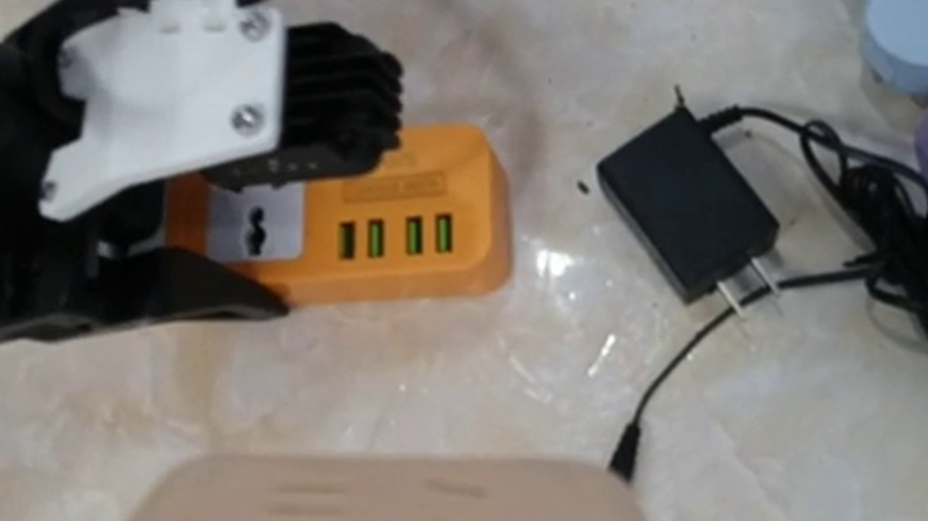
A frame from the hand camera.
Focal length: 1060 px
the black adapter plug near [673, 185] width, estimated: 1.4 inches
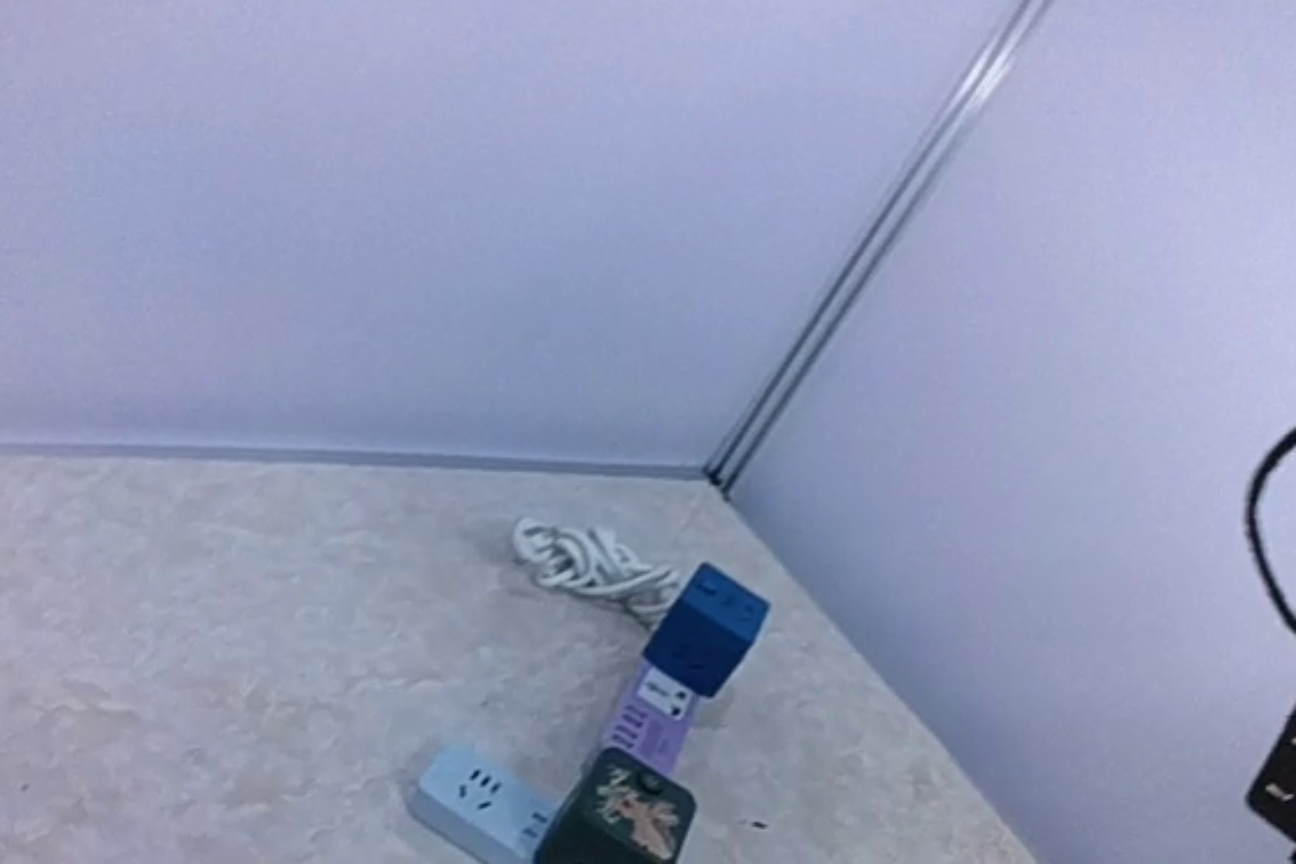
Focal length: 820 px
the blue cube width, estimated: 2.3 inches
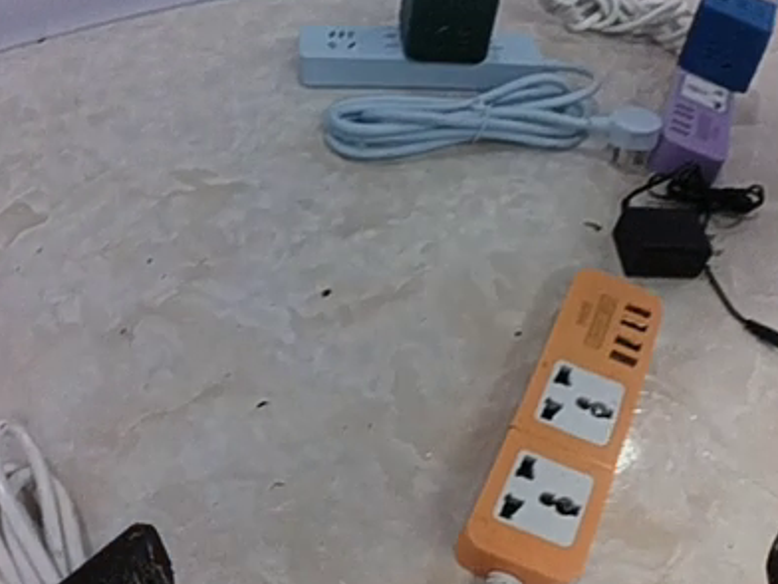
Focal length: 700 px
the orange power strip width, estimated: 1.9 inches
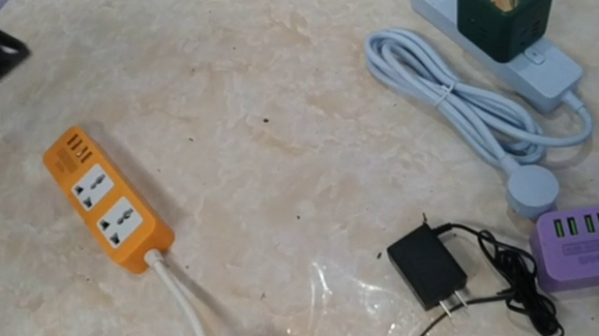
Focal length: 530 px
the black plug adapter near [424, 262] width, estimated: 1.4 inches
